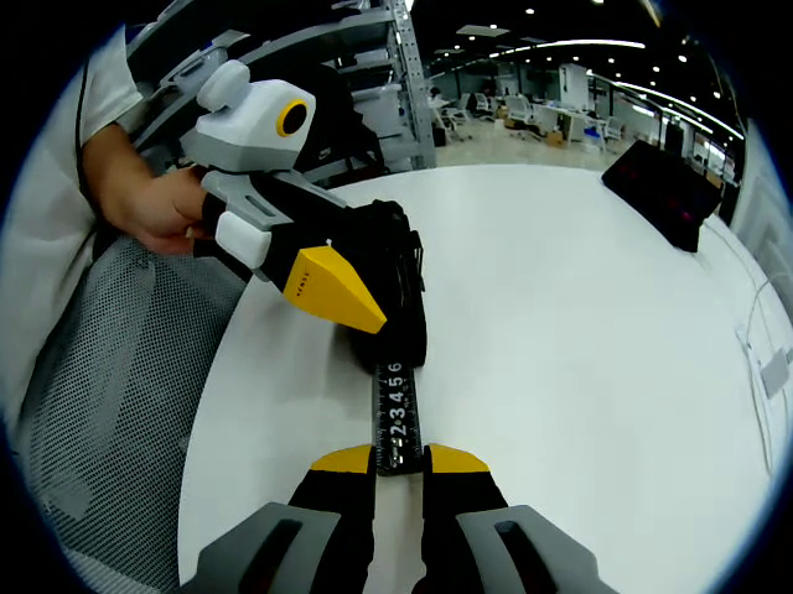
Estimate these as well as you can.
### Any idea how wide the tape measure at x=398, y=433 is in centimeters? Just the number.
2

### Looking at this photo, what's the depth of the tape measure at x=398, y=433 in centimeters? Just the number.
12

